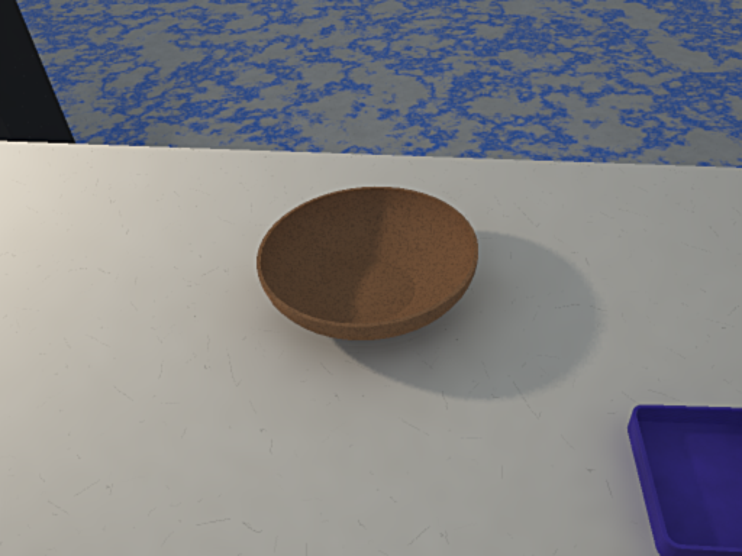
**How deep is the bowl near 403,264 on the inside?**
Approximately 2 inches

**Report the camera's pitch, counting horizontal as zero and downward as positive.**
Approximately 41°

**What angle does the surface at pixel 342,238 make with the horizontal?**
Approximately 31°

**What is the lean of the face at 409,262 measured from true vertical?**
Approximately 68°

